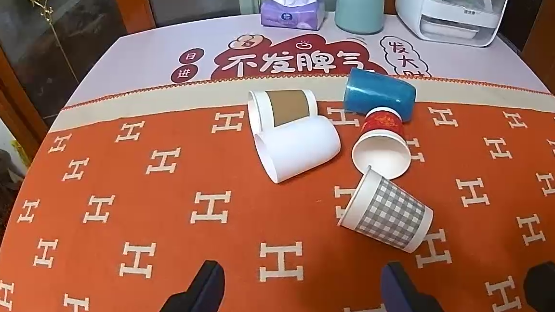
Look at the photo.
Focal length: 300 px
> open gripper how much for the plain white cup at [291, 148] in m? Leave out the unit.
0.062
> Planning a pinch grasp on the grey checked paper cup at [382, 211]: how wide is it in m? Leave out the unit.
0.058
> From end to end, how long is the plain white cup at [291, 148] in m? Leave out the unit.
0.104
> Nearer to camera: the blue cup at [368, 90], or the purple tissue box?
blue cup
